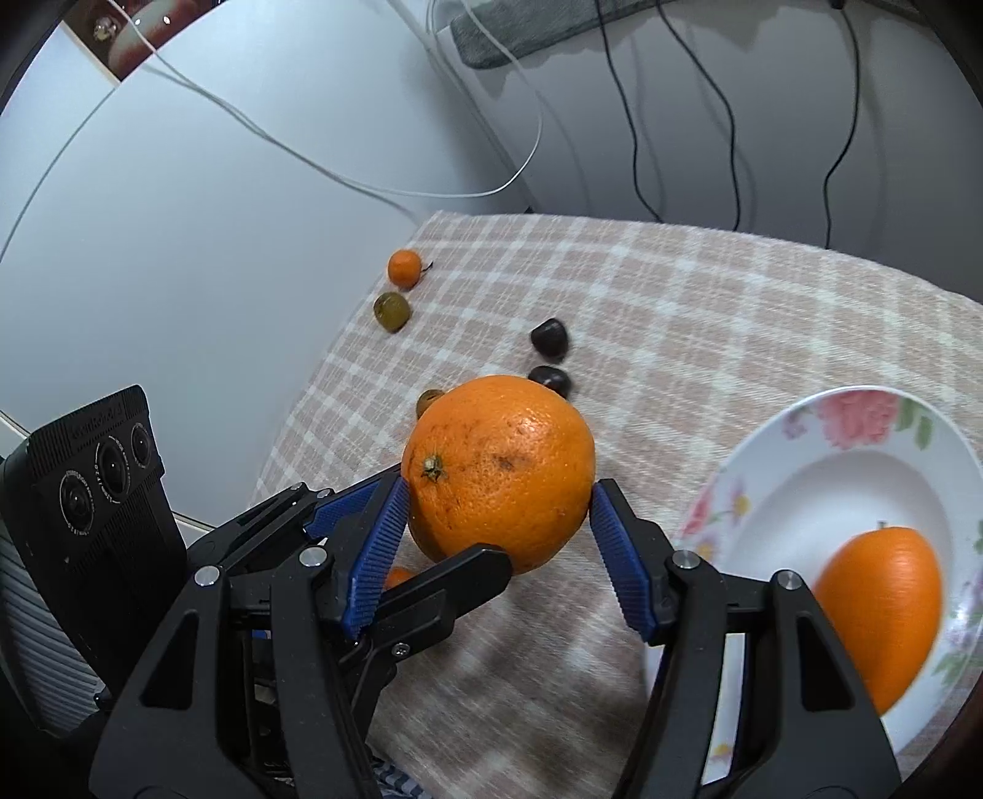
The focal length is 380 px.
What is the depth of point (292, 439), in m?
0.343
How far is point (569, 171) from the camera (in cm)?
46.0
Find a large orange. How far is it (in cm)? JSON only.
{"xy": [499, 456], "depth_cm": 10.6}
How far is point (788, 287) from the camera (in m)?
0.174
